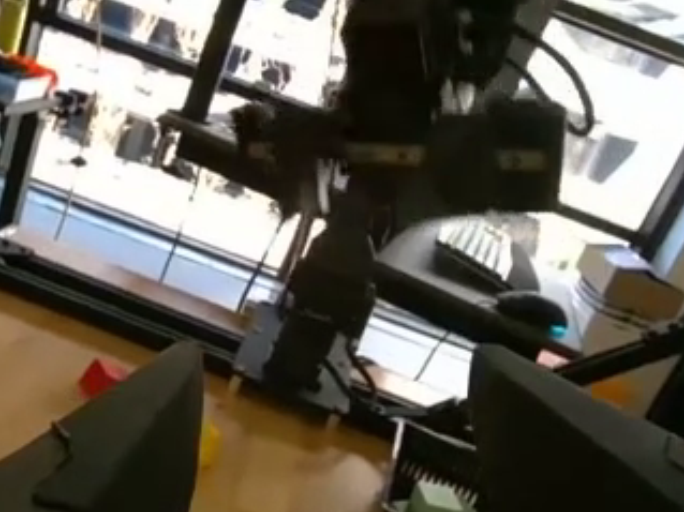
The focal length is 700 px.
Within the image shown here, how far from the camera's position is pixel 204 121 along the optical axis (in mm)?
1198

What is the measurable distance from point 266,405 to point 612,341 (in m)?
2.77

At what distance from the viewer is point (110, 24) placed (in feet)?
10.44

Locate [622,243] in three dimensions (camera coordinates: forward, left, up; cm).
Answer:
(356.9, -136.7, 6.2)

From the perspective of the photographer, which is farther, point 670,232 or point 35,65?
point 670,232

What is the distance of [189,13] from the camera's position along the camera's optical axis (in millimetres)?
3170

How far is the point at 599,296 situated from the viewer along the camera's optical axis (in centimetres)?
328.8

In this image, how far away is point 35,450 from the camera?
0.222 feet

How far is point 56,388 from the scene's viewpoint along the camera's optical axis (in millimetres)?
575

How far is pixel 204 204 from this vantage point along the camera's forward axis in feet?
10.91

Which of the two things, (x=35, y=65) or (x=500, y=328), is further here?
(x=35, y=65)

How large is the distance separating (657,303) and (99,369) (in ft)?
9.82

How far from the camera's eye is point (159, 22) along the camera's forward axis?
10.429 feet

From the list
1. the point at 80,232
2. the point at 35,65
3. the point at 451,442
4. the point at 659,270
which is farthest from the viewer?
the point at 659,270

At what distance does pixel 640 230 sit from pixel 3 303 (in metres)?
3.39

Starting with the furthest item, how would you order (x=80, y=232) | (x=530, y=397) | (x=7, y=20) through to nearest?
(x=80, y=232) → (x=7, y=20) → (x=530, y=397)

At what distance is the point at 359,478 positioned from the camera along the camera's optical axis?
63.7cm

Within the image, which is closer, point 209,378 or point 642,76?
point 209,378

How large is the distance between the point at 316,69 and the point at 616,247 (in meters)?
1.69

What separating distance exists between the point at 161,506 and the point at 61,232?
311.1 centimetres

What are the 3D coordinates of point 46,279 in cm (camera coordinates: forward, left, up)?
(72.1, 32.2, -2.6)

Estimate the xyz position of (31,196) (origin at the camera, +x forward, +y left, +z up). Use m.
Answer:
(3.168, 1.489, 0.287)

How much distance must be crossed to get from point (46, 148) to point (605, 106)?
2.69 m
